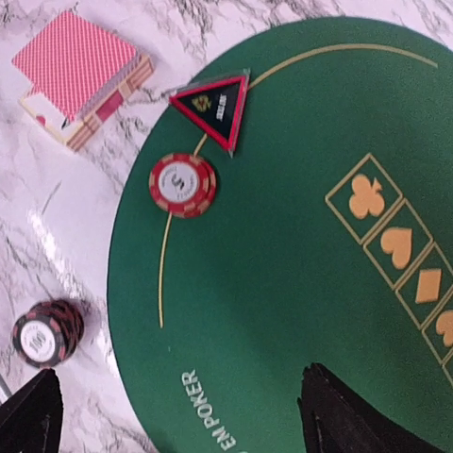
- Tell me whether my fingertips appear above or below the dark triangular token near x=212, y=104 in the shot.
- below
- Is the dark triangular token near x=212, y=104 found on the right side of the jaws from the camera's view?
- yep
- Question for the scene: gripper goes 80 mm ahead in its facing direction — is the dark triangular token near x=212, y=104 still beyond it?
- yep
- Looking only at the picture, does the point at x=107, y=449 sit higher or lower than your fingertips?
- lower
